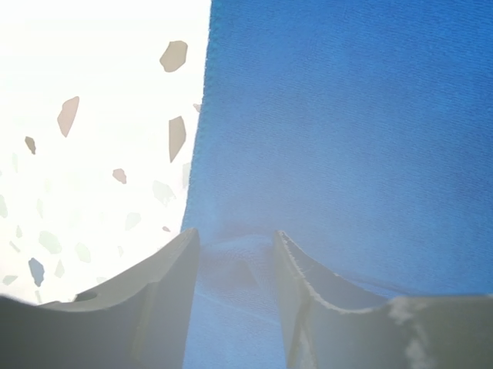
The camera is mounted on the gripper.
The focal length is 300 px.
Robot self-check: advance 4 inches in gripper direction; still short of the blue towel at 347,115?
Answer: No
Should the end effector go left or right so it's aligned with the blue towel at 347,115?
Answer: Right
